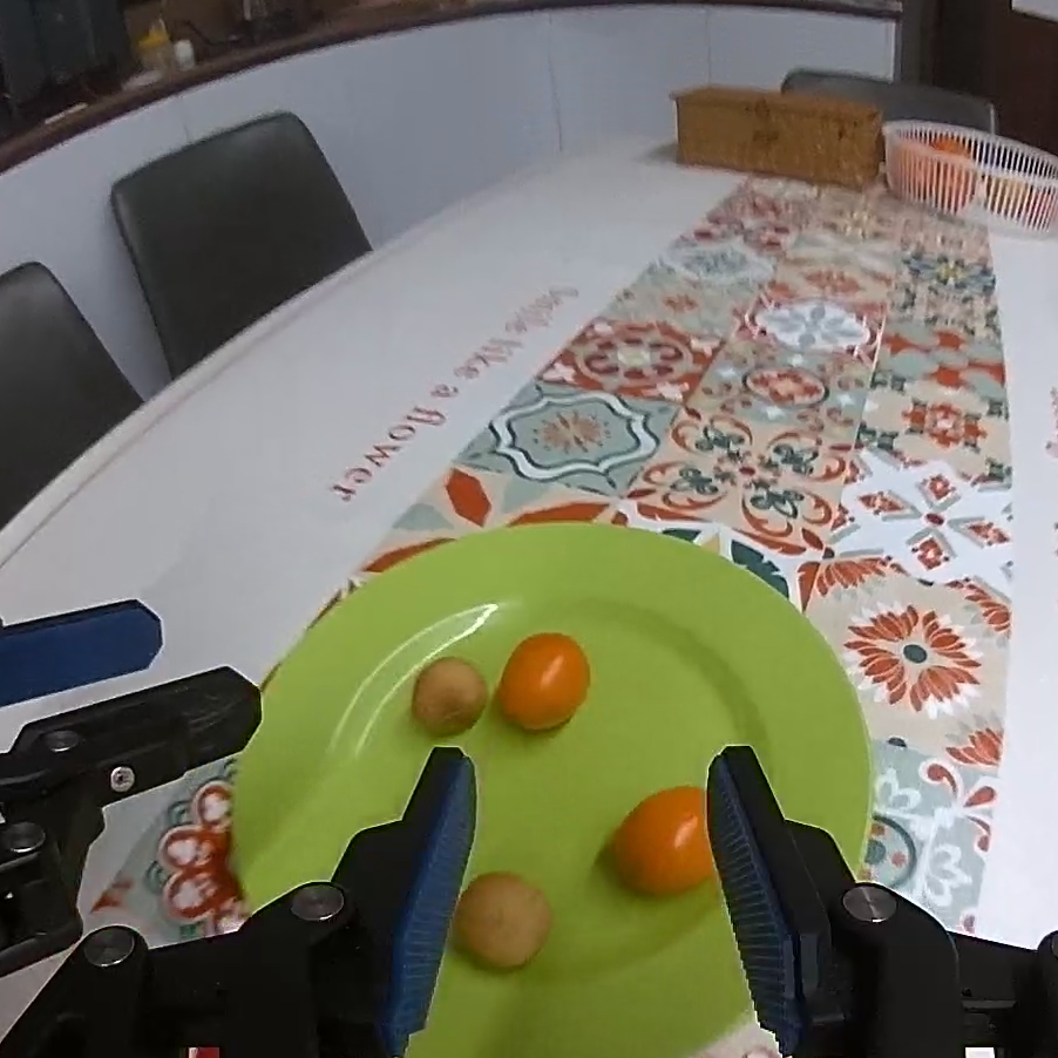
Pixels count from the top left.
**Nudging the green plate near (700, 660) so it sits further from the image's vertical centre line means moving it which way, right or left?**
Right.

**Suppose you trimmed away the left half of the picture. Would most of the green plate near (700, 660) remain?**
Yes.

